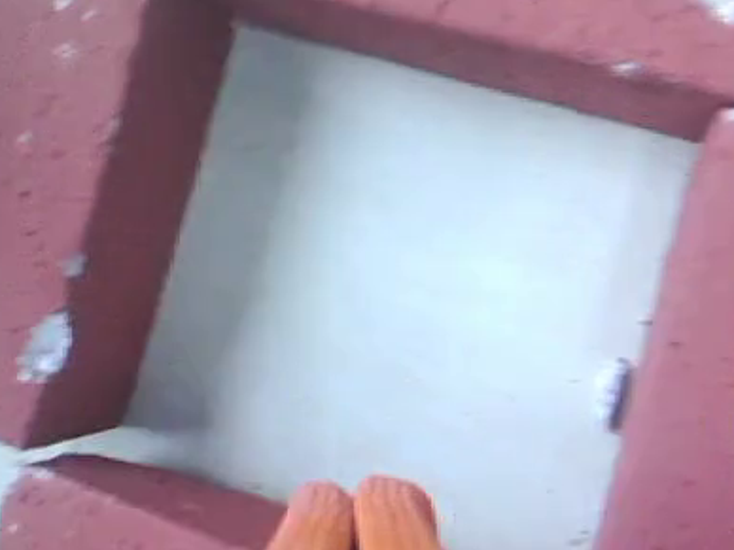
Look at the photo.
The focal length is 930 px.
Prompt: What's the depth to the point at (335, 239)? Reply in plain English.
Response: Close to 9.9 in.

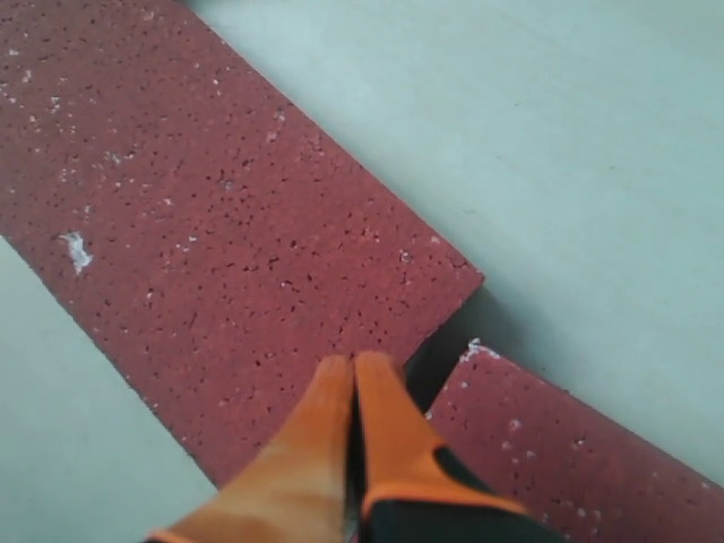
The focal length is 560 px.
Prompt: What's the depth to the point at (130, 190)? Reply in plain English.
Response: Close to 8.6 in.

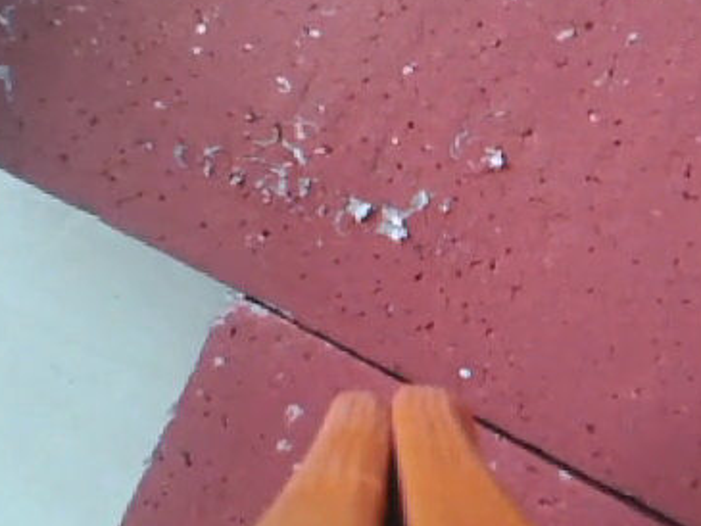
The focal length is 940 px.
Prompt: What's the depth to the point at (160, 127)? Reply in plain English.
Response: Close to 8.3 in.

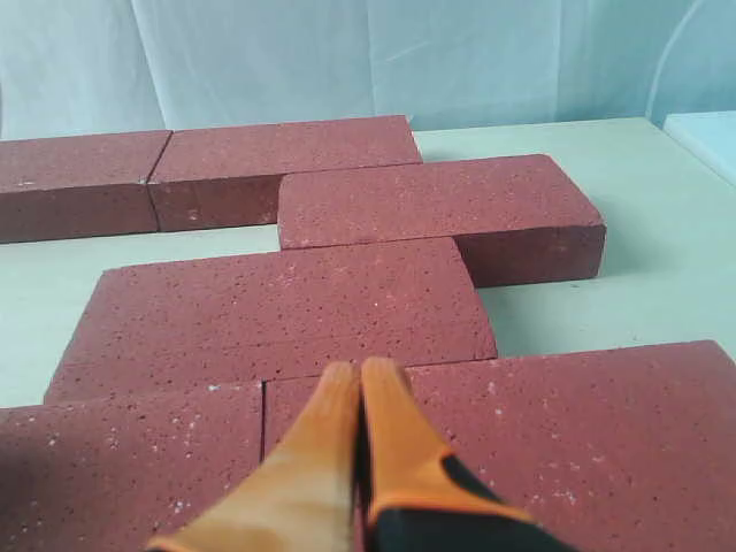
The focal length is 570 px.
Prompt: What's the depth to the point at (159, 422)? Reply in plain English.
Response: Close to 10.7 in.

